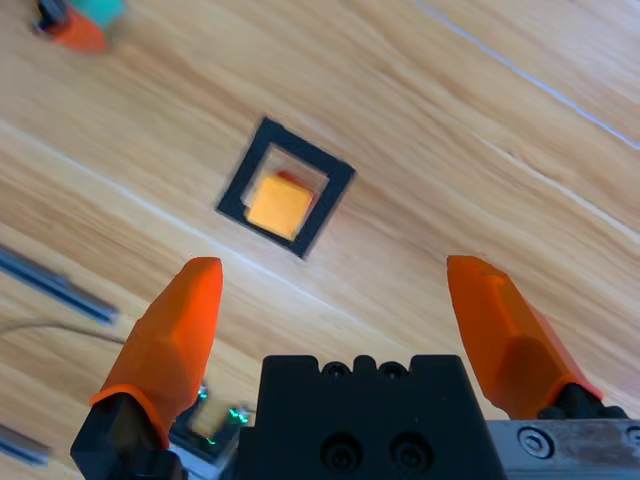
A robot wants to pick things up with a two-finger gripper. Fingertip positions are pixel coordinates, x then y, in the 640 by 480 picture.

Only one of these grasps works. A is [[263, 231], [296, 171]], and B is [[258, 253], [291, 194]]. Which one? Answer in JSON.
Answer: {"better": "A", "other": "finger_hits_object"}

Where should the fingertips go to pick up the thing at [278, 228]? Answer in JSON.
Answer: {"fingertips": [[249, 187], [315, 219]]}

